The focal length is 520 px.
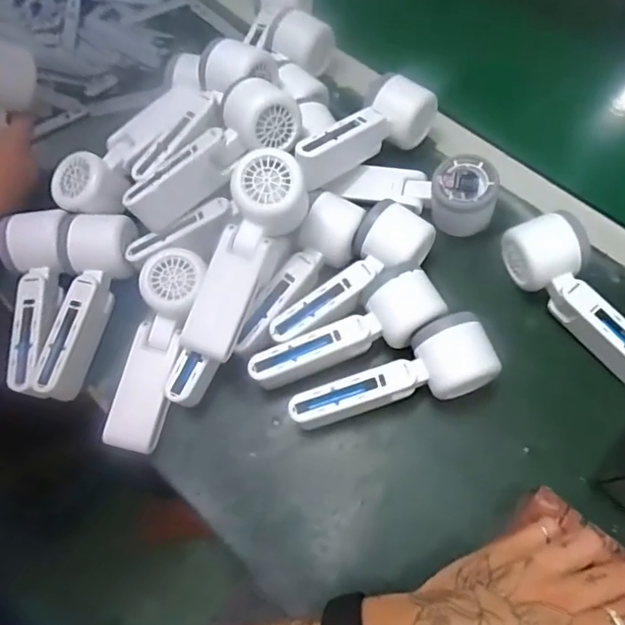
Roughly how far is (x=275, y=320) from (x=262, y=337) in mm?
18

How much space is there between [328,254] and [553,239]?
7.43 inches

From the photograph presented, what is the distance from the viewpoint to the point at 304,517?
405 mm

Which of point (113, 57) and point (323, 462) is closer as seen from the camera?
point (323, 462)

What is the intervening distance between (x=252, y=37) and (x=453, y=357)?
0.404 meters

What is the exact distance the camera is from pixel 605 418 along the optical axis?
1.337 ft

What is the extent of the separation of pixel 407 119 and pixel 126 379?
1.115 feet

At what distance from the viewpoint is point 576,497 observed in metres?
0.392

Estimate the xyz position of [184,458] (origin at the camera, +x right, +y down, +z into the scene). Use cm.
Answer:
(-10.3, 11.9, 42.5)

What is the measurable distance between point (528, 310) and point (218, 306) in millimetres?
272

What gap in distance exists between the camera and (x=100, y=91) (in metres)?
0.573

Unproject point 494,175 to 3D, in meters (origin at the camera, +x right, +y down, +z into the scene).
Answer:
(0.160, -0.120, 0.445)

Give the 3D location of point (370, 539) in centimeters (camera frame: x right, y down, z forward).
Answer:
(4.6, 17.5, 39.6)

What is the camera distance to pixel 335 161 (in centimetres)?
45.9

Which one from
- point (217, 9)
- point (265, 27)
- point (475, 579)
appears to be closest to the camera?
point (475, 579)

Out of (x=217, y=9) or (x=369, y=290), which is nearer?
(x=369, y=290)

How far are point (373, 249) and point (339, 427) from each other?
0.155 metres

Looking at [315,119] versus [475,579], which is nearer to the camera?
[475,579]

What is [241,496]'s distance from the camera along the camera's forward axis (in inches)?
16.31

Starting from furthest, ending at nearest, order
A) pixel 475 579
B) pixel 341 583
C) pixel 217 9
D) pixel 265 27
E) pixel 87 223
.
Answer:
pixel 217 9
pixel 265 27
pixel 87 223
pixel 341 583
pixel 475 579

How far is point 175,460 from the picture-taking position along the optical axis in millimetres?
424

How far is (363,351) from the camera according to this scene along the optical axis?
17.52 inches

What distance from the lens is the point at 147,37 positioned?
59.5 cm
